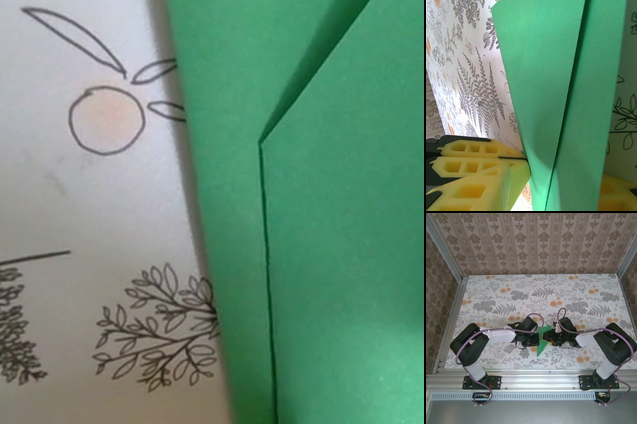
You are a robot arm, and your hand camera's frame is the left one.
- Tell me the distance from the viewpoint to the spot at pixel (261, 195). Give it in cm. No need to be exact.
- The depth is 8 cm.
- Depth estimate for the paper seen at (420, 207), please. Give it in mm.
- 80 mm, roughly.
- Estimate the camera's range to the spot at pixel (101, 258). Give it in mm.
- Approximately 73 mm.
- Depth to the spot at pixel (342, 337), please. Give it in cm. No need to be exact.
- The camera is 8 cm from the spot at pixel (342, 337).
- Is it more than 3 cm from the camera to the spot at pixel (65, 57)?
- Yes.
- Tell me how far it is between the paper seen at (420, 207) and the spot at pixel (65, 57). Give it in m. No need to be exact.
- Close to 0.05 m.
